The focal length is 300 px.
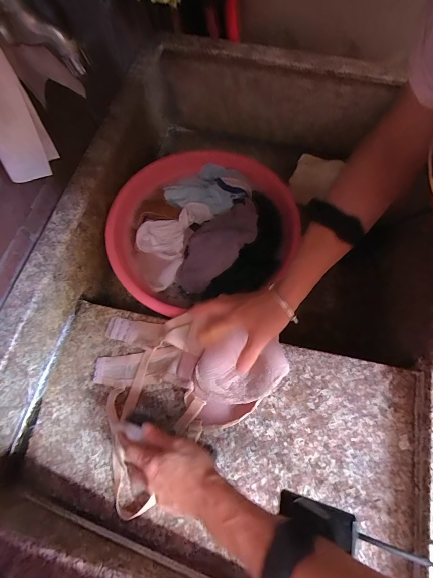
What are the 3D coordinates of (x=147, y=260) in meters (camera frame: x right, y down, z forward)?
(-0.129, -0.054, 0.569)

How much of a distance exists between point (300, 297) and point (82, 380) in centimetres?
37.5

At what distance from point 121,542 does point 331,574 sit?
30.2cm

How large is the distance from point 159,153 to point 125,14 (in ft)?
0.88

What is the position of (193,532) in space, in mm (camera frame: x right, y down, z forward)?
(-29, 306, 380)

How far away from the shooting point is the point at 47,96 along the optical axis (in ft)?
1.39

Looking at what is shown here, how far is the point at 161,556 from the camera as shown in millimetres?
381

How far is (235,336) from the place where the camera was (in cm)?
41.7

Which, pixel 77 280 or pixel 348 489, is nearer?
pixel 348 489

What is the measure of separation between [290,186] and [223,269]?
1.067 feet

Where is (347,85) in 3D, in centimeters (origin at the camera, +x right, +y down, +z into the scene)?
(26.1, -40.6, 60.3)

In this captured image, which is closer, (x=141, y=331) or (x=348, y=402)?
(x=348, y=402)

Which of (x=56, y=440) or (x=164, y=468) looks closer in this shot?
(x=164, y=468)

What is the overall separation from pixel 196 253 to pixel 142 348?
18.0 cm

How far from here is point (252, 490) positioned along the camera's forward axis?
0.39 metres

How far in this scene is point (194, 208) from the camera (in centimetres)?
59.6

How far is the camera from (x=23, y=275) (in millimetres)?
419

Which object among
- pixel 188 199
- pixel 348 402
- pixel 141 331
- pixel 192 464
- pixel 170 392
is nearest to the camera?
pixel 192 464

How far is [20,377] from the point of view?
45.1 centimetres

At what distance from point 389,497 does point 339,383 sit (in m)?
0.13

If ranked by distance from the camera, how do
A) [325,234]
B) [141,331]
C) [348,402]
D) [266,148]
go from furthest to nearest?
[266,148], [141,331], [348,402], [325,234]

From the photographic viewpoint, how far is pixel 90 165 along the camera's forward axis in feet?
1.59

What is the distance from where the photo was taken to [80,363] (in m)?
0.51
